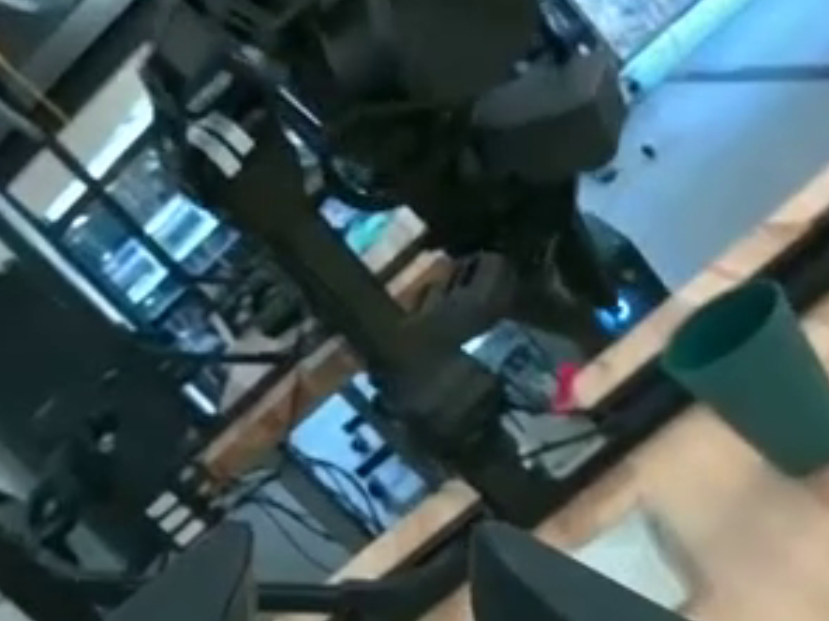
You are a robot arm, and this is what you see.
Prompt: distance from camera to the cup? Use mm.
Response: 529

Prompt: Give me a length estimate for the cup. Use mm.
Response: 122

